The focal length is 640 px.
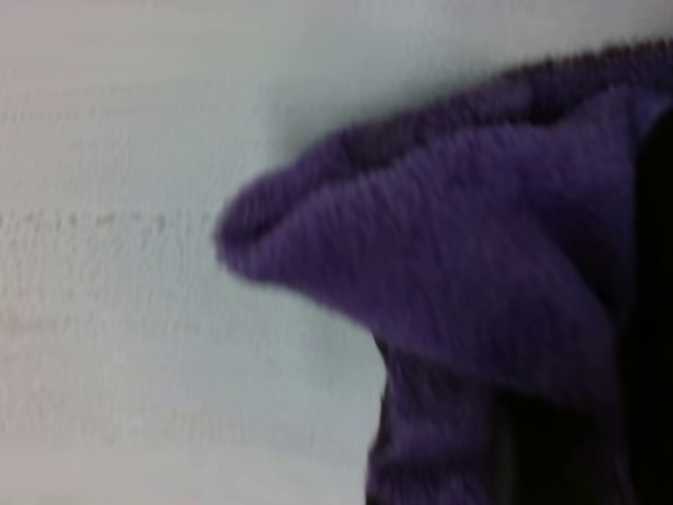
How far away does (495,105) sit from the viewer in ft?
0.38

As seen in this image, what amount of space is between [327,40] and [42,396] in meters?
0.12

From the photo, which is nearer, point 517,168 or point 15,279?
point 517,168

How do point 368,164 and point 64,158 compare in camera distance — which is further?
point 64,158

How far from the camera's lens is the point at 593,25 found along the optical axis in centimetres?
11.7

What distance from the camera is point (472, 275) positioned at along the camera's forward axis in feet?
0.36

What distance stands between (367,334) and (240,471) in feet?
0.18

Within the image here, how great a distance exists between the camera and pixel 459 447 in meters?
0.12

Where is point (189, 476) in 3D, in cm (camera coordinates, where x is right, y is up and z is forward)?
(-3.8, -5.8, 17.2)

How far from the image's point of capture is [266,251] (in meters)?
0.12

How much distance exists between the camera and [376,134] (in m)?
0.12

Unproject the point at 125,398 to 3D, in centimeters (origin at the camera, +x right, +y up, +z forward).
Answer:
(-5.3, -3.7, 16.7)

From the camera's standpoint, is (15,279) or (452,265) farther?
(15,279)

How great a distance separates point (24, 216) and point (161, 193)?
1.43 inches

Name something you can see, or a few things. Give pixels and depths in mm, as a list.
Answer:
- rag (473, 285): 110 mm

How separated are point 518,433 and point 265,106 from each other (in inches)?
3.16

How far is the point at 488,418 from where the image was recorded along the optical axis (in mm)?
115

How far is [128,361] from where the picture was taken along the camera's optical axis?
0.16 m
